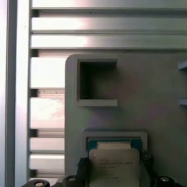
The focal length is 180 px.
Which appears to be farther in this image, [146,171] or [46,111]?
[46,111]

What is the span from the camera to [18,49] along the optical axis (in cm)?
18.6

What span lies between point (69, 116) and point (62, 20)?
3.76 inches

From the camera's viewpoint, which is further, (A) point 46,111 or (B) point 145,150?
(A) point 46,111

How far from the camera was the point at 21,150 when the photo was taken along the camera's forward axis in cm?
18.4

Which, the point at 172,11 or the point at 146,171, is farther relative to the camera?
the point at 172,11

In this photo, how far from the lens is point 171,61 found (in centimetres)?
17.0

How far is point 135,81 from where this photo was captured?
172 millimetres

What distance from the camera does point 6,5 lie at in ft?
0.609

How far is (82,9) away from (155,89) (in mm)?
107

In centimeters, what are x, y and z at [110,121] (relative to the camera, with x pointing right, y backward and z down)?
(1.6, -17.3, 2.6)

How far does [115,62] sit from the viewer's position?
5.64 inches

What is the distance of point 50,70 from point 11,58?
0.135 feet

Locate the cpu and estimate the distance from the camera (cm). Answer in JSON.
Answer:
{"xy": [113, 170], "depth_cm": 15.1}

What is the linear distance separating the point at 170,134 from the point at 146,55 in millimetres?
78

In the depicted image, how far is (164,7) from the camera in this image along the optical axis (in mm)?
176

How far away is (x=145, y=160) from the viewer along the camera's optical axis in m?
0.143

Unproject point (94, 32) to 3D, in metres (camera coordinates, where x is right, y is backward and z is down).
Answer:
(0.001, -0.183, -0.061)
